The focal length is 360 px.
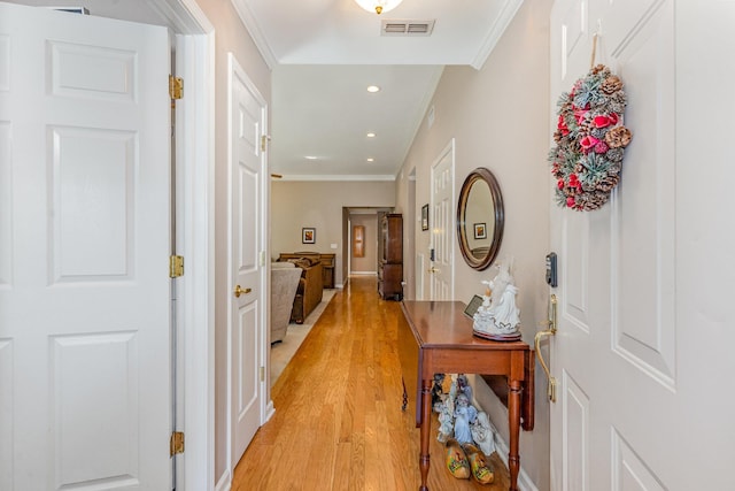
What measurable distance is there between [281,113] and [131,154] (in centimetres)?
359

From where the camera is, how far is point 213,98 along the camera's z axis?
1.60 m

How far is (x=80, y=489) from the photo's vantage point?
1431mm

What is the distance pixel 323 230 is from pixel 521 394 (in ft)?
26.2

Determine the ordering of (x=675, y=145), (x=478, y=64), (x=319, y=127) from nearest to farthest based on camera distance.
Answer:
1. (x=675, y=145)
2. (x=478, y=64)
3. (x=319, y=127)

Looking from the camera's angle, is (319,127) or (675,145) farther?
(319,127)

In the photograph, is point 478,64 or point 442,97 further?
point 442,97

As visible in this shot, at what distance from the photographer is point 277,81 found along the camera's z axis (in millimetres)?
3811

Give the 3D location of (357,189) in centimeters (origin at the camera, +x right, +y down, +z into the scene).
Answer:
(-25, -144, 914)

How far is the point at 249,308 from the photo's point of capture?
2137mm

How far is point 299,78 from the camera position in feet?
12.2

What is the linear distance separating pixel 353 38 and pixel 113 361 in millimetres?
2128

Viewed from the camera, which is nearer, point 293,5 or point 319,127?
point 293,5

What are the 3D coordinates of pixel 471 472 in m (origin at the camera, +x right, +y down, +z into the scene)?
(0.54, 1.17, 1.86)

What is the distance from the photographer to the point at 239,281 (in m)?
1.96

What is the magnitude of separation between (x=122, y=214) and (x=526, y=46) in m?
1.96

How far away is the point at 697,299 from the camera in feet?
1.83

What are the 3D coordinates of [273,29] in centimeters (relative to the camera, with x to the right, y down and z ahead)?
(-56, -129, 213)

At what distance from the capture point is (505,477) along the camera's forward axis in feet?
6.06

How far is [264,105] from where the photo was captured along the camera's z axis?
2416 mm

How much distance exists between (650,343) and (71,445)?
6.40ft

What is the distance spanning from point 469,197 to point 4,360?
2532mm

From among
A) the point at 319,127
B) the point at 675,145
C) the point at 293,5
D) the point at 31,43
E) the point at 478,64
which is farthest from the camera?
the point at 319,127
